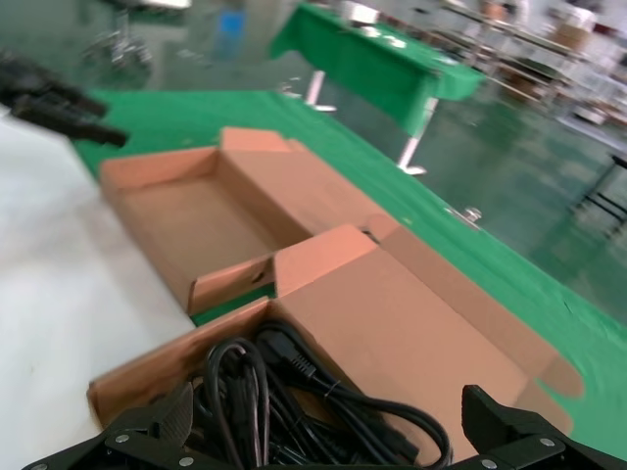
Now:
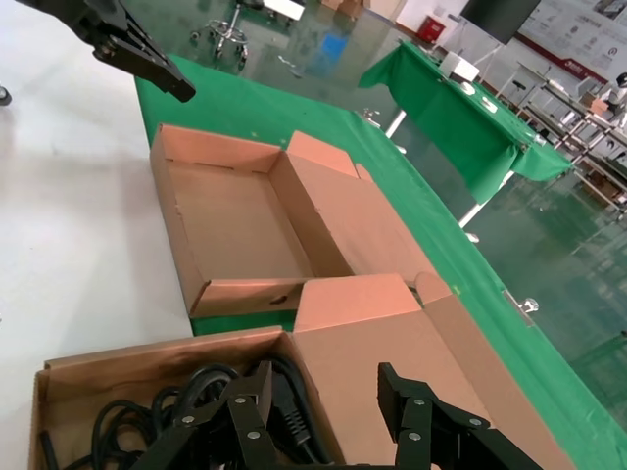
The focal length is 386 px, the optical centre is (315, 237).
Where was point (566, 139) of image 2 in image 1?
[478, 51]
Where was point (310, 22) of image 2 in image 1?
[201, 5]
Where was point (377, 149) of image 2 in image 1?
[303, 118]
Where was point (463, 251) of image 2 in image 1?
[405, 185]
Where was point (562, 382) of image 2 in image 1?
[513, 267]
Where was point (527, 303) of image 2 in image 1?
[471, 213]
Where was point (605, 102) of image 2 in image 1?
[504, 6]
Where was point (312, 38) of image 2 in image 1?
[207, 21]
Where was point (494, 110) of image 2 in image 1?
[401, 45]
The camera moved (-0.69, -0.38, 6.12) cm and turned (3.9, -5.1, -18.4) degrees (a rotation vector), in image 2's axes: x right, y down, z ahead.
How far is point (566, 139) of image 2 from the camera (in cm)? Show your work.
Same point in image 1: (478, 51)
Lens distortion: small
Corrected for the turn = (478, 51) rotated by (-3.9, 5.1, 18.4) degrees = (563, 141)
Disparity in x = 563 − 566 = -3 px, too small to triangulate
Depth ≈ 507.0 cm
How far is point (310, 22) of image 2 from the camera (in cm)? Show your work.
Same point in image 1: (201, 5)
Lens distortion: small
Corrected for the turn = (201, 5) rotated by (-3.9, 5.1, 18.4) degrees = (311, 25)
Disparity in y = 25 − 22 = 3 px, too small to triangulate
Depth ≈ 518.0 cm
